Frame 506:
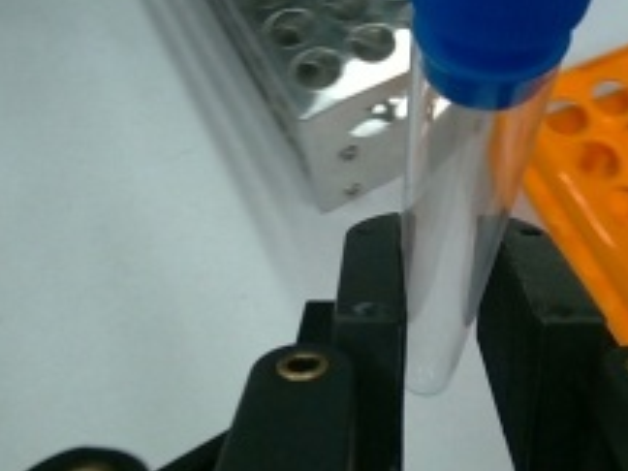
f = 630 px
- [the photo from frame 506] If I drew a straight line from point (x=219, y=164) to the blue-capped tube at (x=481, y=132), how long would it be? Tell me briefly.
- Point (x=219, y=164) and the blue-capped tube at (x=481, y=132) are 26.5 cm apart.
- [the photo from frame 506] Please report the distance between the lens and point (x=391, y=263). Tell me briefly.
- In camera coordinates, point (x=391, y=263) has a depth of 8.8 cm.
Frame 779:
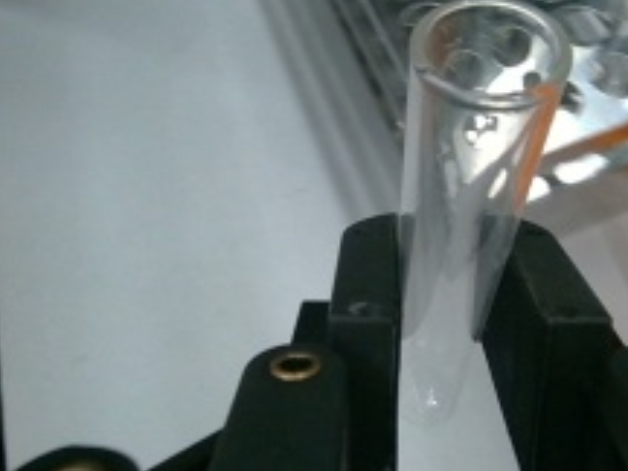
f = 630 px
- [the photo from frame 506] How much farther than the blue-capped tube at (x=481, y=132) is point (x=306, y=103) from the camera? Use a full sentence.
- Relative to the blue-capped tube at (x=481, y=132), point (x=306, y=103) is further back by 17.6 cm.
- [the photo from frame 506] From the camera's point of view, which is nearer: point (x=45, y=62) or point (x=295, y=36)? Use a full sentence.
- From the camera's viewpoint, the closer of point (x=45, y=62) and point (x=295, y=36) is point (x=295, y=36).
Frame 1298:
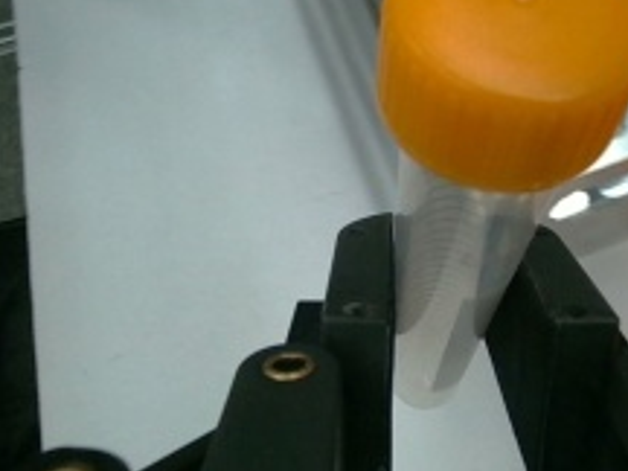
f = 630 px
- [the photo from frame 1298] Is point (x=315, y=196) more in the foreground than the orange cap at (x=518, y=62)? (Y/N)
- N
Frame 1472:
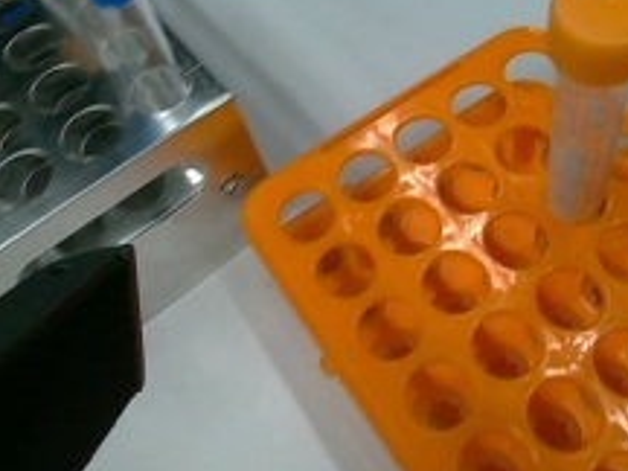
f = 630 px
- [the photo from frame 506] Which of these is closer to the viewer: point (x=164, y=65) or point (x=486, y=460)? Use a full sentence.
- Of point (x=164, y=65) and point (x=486, y=460), the shallower in depth is point (x=486, y=460).
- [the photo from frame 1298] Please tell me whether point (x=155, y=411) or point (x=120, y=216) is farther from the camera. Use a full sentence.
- Out of point (x=155, y=411) and point (x=120, y=216), the one further from the camera is point (x=120, y=216).
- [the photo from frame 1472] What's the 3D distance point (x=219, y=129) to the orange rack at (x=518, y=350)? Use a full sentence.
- The Euclidean distance from point (x=219, y=129) to the orange rack at (x=518, y=350) measures 10.9 cm.
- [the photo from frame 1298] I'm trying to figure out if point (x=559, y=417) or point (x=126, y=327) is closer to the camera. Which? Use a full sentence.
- Between point (x=559, y=417) and point (x=126, y=327), the one that comes first in depth is point (x=559, y=417).
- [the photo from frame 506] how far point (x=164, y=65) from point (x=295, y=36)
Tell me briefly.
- Point (x=164, y=65) and point (x=295, y=36) are 11.9 cm apart.
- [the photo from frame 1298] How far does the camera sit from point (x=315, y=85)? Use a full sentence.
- Seen from the camera, point (x=315, y=85) lies at a depth of 30.2 cm.
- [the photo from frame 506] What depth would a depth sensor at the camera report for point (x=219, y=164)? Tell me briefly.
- Point (x=219, y=164) is at a depth of 30.9 cm.
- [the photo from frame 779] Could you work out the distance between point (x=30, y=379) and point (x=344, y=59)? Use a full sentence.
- A straight line from point (x=30, y=379) to point (x=344, y=59) would be 19.5 cm long.
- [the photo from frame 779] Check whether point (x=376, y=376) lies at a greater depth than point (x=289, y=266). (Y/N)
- N
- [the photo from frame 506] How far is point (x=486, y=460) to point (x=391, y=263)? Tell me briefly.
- As the crow flies, point (x=486, y=460) to point (x=391, y=263) is 18.0 cm.
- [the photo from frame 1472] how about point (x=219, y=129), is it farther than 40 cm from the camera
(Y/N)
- N
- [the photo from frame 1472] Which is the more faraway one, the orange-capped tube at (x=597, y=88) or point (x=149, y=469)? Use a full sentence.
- Between the orange-capped tube at (x=597, y=88) and point (x=149, y=469), the object deeper in the scene is point (x=149, y=469).
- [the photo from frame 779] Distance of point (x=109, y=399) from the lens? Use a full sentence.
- Judging by eye, point (x=109, y=399) is 24.9 cm from the camera.
